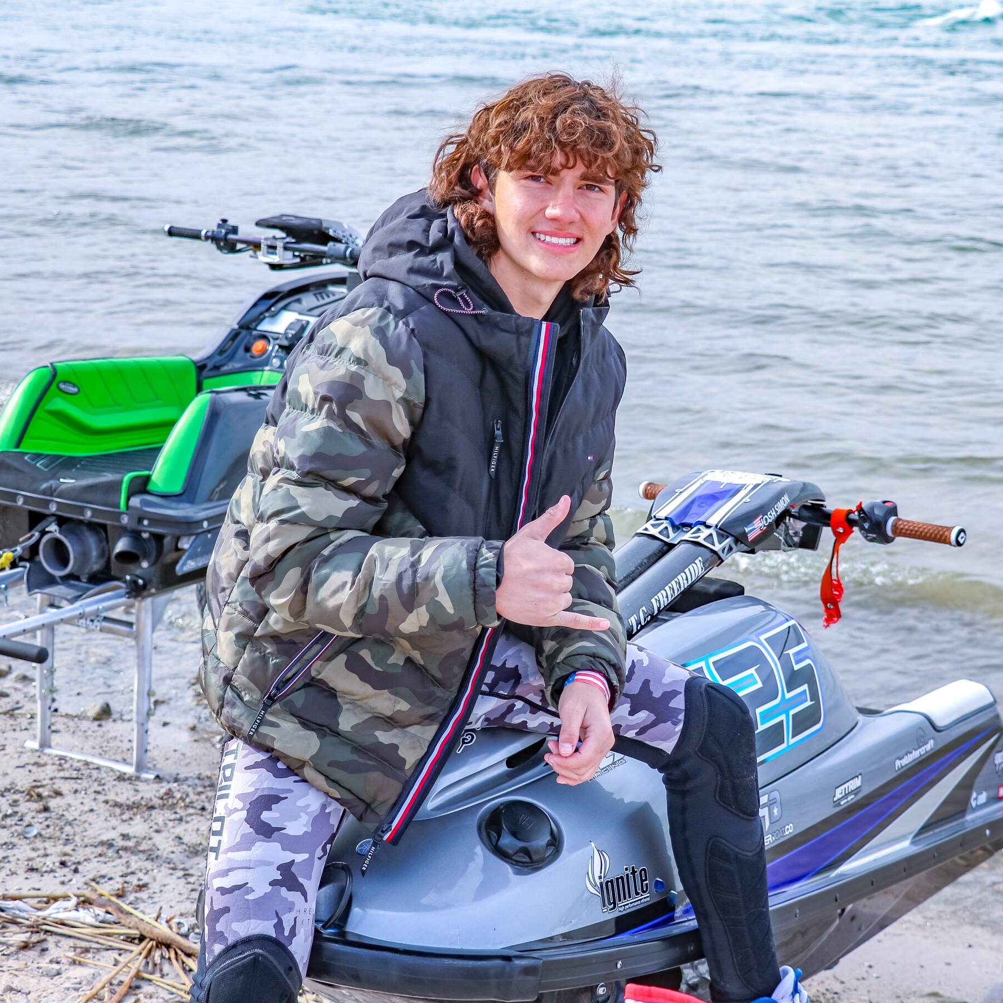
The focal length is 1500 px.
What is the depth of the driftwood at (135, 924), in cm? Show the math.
Edge pixels: (86, 891), (196, 955)
Actual size ≈ 27.5 cm
Apparent size = √((196 - 86)² + (955 - 891)²) = 127 px
Depth = focal length · actual size / apparent size = 1500 · 27.5 / 127 = 324.8 cm
